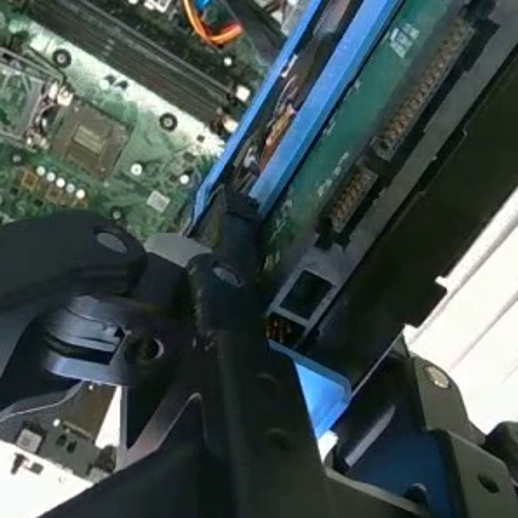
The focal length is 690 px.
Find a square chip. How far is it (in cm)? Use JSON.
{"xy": [87, 136], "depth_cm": 44.6}
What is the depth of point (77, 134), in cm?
44.5
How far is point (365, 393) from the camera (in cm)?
13.7
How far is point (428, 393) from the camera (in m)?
0.124
